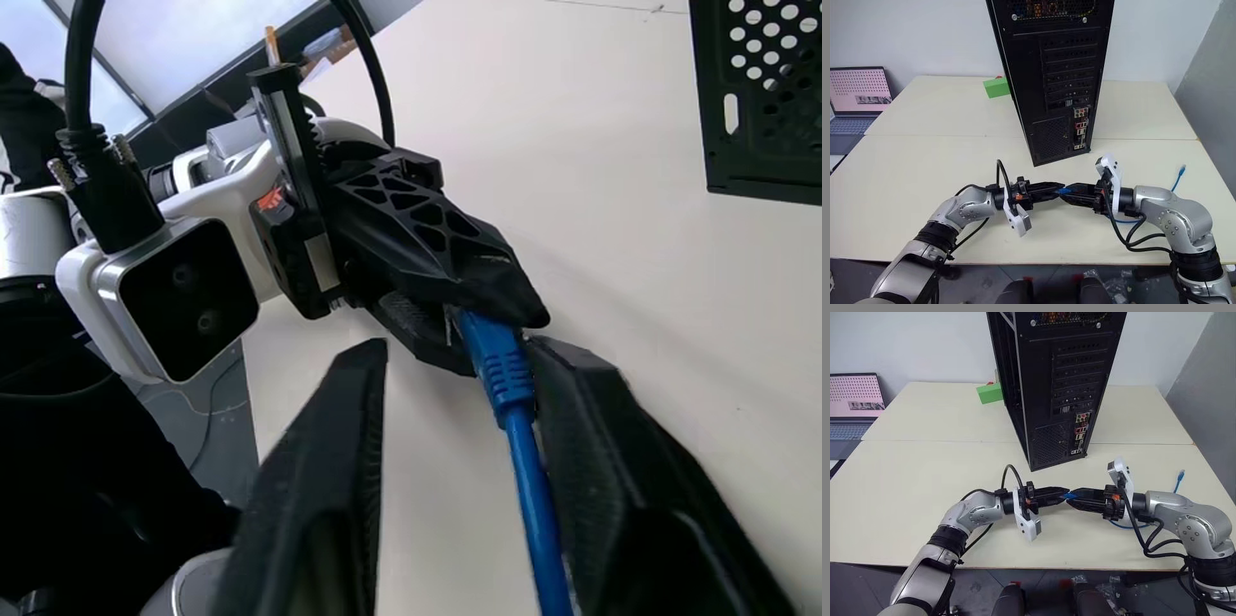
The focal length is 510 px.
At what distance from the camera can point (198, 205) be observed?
174mm

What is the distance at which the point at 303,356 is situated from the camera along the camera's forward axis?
0.971ft

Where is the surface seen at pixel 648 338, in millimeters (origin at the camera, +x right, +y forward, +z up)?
(98, 203, -13)

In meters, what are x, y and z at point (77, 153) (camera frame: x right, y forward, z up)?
(-0.085, 0.129, 0.040)

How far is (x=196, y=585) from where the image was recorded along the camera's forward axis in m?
0.310

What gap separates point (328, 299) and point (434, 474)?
91mm

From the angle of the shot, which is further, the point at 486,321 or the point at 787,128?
the point at 787,128

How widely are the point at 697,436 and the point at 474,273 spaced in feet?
0.374

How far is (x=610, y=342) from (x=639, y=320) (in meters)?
0.016

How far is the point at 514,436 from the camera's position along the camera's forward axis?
9.4cm

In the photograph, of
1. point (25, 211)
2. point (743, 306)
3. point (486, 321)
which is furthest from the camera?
point (25, 211)

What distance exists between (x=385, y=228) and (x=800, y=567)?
0.487ft

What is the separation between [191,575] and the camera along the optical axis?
31.5cm

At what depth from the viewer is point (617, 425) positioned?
0.216 feet

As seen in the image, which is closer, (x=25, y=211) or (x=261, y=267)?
(x=261, y=267)

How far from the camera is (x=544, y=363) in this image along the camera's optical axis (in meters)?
0.084

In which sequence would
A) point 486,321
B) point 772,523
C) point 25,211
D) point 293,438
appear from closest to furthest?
point 293,438, point 486,321, point 772,523, point 25,211

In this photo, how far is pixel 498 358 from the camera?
4.04 inches

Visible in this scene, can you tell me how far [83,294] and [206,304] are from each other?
0.106 feet

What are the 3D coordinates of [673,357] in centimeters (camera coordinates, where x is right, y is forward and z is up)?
(10.3, 19.3, -1.9)

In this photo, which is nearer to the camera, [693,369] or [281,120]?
[281,120]

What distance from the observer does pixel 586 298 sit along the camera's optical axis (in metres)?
0.229

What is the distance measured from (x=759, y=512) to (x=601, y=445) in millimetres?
127
